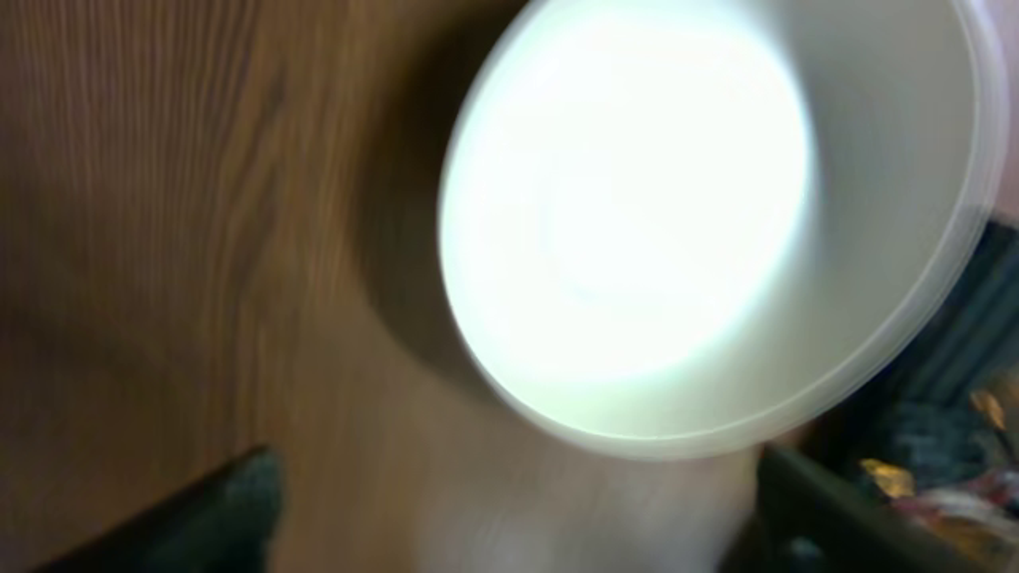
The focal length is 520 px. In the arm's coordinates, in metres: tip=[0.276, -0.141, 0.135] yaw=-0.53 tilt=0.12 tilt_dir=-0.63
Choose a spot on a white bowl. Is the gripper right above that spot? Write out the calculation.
White bowl: pixel (723, 174)
Spot straight below the gripper: (467, 225)
Gap right in the image ≈ 0.117 m
Gap up in the image ≈ 0.019 m
Image right, in the arm's axes = (cos(yaw), sin(yaw)) = (cos(-0.53), sin(-0.53)) = (0.863, -0.506)
Image up, in the arm's axes = (-sin(yaw), cos(yaw)) = (0.506, 0.863)
Move = gap right × image right + gap up × image up = 0.117 × (0.863, -0.506) + 0.019 × (0.506, 0.863) = (0.111, -0.043) m
New position = tip + move = (0.276, -0.141) + (0.111, -0.043) = (0.387, -0.184) m
Length of the move = √(0.111² + (-0.043)²) = 0.119 m
Lined up (within 0.02 m)? 0.119 ≥ 0.02, so no
